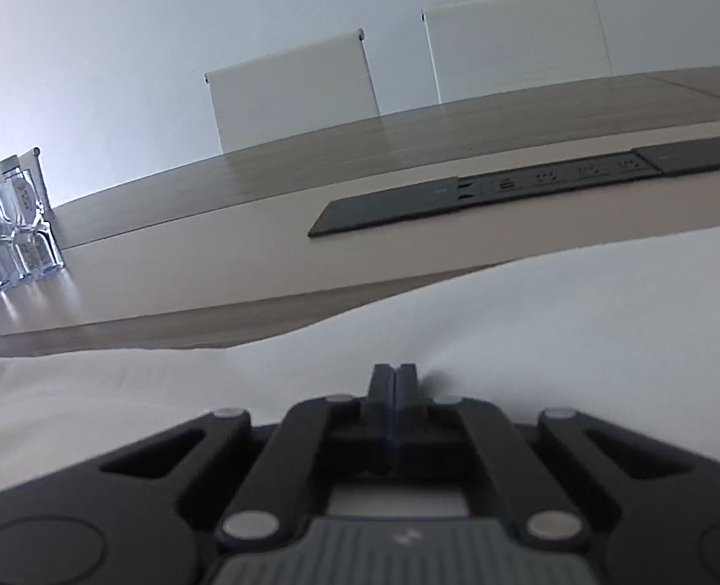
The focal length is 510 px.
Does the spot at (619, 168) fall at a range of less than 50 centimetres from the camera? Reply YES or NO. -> YES
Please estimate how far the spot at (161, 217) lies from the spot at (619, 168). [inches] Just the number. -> 20.2
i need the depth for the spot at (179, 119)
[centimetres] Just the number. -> 218.4
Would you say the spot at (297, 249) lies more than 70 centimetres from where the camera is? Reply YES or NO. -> NO
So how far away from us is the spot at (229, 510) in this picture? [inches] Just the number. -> 2.5
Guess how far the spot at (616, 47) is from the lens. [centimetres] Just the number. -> 174.5
